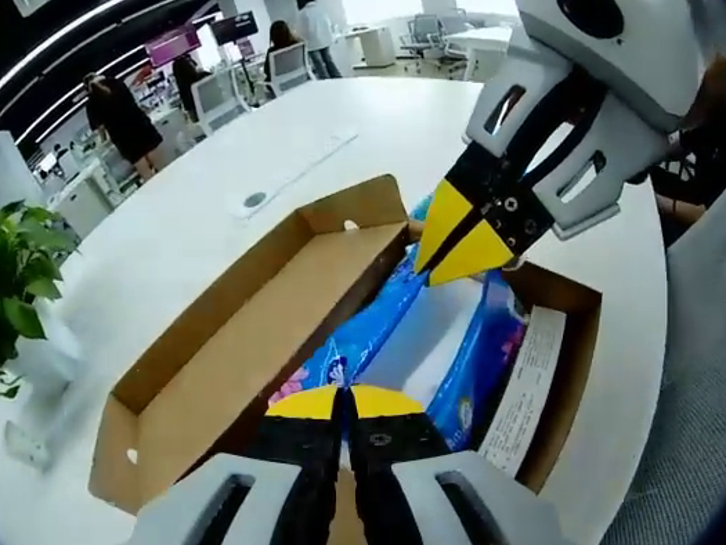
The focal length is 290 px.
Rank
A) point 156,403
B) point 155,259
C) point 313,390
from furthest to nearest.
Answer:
point 155,259 > point 156,403 > point 313,390

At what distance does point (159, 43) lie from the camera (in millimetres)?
1692

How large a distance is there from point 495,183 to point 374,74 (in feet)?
15.008

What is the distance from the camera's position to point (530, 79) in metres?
0.086

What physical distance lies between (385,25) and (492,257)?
5509 millimetres

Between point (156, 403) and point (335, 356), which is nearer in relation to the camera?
point (335, 356)

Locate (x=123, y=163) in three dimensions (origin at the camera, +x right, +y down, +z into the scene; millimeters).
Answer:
(-2250, -997, 1922)

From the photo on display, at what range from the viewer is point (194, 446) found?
13.5 cm

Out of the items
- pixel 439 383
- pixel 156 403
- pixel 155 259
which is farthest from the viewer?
pixel 155 259

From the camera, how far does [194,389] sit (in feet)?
0.643

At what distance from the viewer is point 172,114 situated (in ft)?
6.823

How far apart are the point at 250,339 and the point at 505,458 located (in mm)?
197

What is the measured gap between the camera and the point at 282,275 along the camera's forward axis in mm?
292

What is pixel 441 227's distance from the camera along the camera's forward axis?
127mm

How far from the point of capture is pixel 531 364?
6.02 inches

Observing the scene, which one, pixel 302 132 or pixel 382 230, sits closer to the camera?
pixel 382 230

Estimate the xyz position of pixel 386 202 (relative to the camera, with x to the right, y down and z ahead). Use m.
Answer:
(0.019, -0.056, 0.229)

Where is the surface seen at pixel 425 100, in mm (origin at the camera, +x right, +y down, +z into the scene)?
(159, -419, 617)

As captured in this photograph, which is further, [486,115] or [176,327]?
[176,327]

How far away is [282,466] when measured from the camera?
55 mm

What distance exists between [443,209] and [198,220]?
1.558 feet

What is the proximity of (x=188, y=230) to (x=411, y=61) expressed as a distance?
4.874 m

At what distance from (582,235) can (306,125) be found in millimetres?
629
